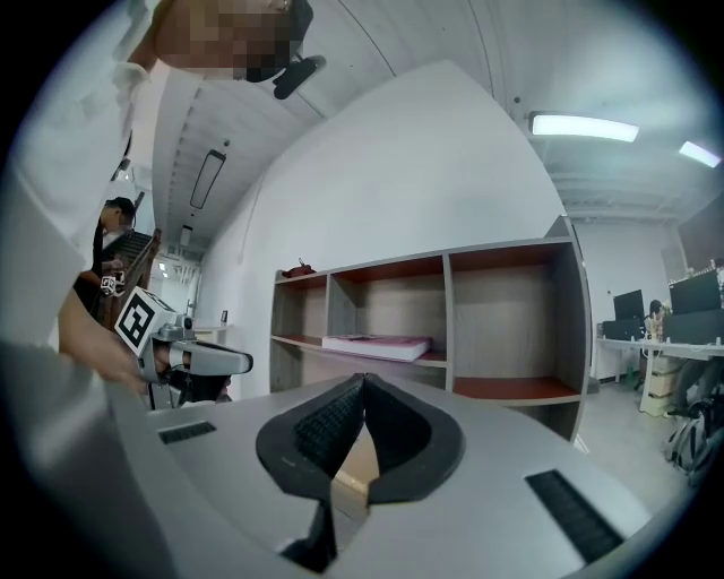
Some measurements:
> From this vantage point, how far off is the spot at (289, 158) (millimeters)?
~1357 millimeters.
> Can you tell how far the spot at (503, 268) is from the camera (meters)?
~0.348 meters.
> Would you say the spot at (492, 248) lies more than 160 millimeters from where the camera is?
Yes.
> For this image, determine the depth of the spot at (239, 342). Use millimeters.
~1185 millimeters.
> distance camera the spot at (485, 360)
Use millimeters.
~340 millimeters.
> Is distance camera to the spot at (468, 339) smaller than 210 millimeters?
No.
